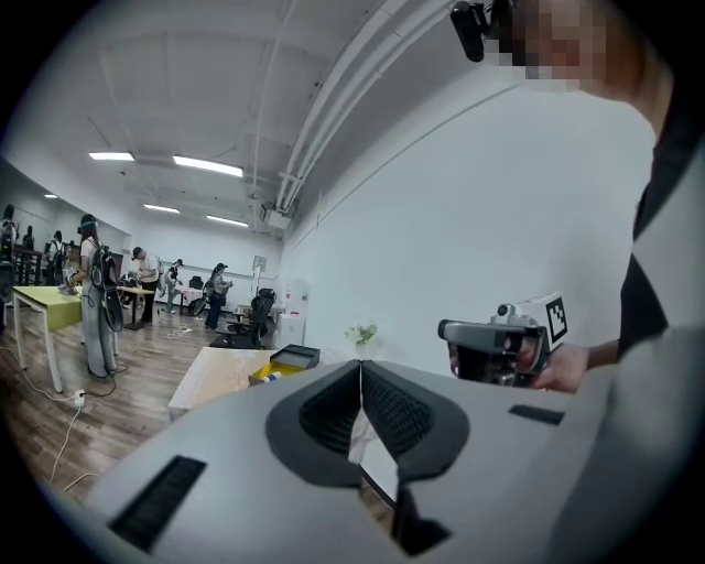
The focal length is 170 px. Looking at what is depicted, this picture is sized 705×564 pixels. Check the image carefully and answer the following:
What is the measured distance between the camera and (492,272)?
47.7 cm

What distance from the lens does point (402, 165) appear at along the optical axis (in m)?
0.933

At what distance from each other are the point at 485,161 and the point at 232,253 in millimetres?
6409

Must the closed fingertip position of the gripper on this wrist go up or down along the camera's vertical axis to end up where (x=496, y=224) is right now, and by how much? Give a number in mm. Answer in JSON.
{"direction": "up", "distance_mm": 259}

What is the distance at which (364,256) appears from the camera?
117.0 cm

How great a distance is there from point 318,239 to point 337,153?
1357 mm

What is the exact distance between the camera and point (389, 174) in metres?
1.039

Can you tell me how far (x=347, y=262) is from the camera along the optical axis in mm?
1366

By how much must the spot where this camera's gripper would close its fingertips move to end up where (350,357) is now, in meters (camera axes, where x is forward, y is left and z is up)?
(0.998, 0.037, -0.484)

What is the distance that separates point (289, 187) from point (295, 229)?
96.1 centimetres

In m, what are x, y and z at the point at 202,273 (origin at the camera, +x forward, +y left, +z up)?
(4.414, 5.110, 0.251)

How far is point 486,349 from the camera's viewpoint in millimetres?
143

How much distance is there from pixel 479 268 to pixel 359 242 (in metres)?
0.878

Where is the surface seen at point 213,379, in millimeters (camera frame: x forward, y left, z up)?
(515, 600, -417)

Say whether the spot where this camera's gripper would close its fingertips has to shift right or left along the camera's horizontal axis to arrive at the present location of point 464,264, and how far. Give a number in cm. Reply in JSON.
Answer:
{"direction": "right", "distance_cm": 41.4}

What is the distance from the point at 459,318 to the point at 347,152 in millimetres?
2202

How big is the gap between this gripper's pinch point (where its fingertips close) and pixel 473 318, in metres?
0.587

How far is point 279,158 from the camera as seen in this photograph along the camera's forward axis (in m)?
2.586

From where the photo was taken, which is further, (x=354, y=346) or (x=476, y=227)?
(x=354, y=346)

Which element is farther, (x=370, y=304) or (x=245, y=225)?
(x=245, y=225)

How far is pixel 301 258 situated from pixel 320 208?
92.9 centimetres

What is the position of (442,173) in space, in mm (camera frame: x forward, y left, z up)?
(682, -431, 533)

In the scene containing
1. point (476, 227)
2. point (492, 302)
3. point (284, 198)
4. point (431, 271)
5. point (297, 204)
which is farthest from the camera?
point (297, 204)

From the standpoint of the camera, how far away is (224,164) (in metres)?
1.788

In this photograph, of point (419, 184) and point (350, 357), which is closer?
point (419, 184)

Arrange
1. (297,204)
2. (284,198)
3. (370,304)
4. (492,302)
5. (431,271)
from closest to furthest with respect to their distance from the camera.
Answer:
(492,302)
(431,271)
(370,304)
(284,198)
(297,204)

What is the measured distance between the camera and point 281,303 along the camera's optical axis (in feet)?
12.379
